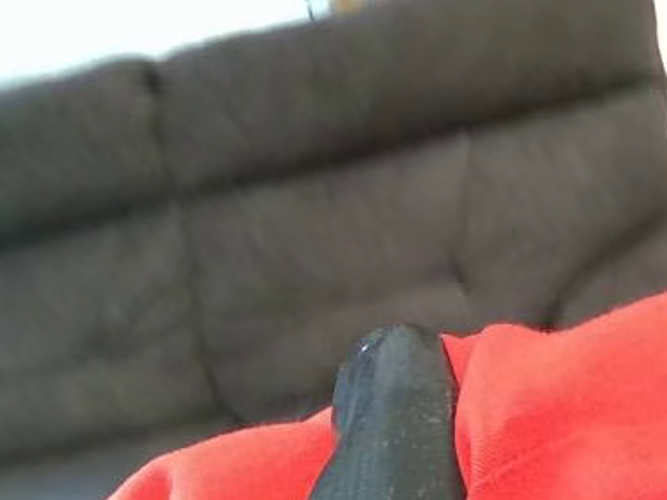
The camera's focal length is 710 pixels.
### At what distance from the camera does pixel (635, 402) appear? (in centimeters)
roughly 5.7cm

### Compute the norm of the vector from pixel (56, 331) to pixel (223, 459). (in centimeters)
roughly 101.9cm

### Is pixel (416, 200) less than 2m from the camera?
yes

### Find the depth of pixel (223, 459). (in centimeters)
roughly 8.2cm

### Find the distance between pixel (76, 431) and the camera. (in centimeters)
roughly 100.4cm

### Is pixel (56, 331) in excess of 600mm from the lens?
yes

